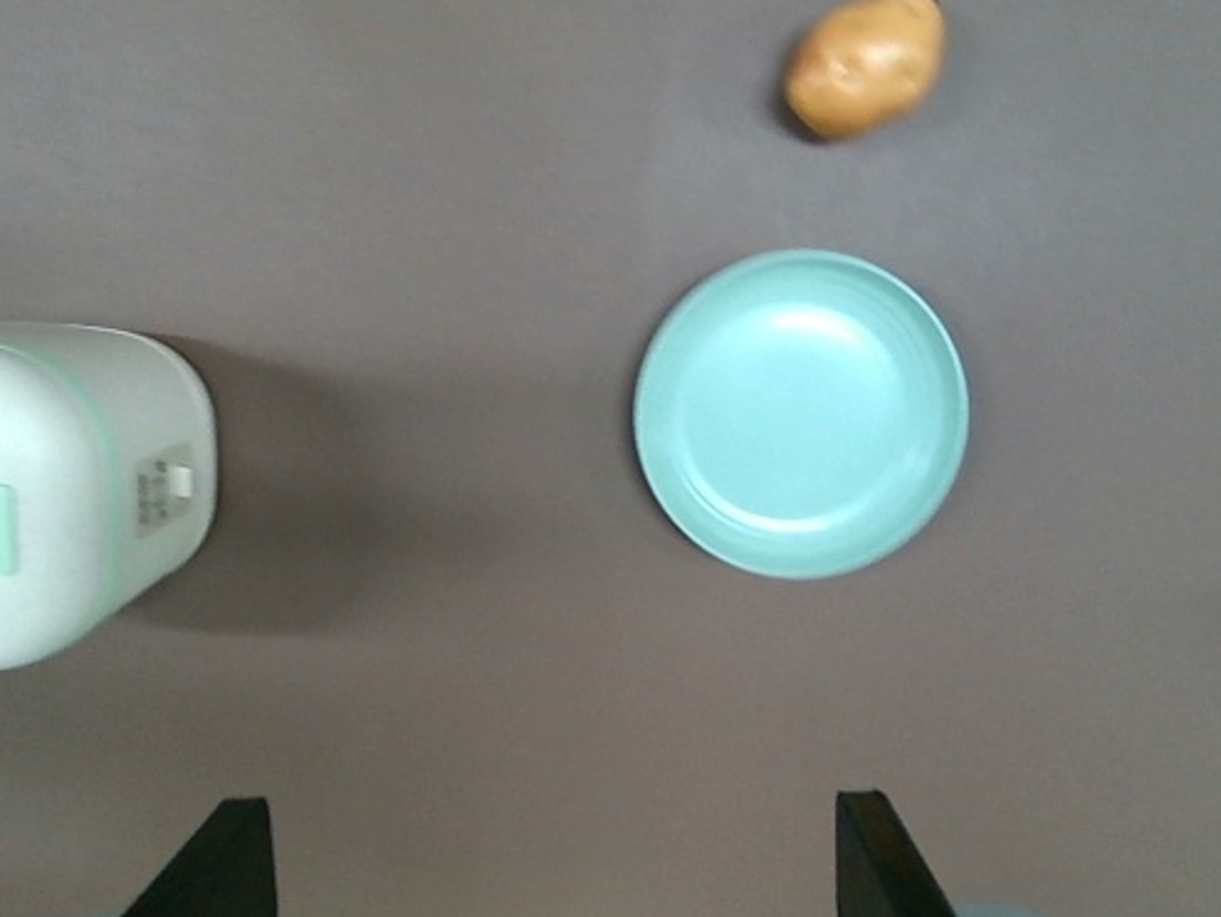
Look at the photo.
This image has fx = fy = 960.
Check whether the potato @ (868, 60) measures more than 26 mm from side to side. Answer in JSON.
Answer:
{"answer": true}
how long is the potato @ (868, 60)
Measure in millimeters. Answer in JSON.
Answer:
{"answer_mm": 90}
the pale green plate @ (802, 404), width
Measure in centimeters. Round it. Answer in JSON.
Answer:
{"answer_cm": 20}
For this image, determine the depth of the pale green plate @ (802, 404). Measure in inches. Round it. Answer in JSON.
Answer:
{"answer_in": 23}
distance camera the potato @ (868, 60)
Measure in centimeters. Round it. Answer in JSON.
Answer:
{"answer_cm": 51}
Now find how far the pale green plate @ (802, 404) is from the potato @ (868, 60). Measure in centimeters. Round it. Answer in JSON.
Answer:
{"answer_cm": 20}
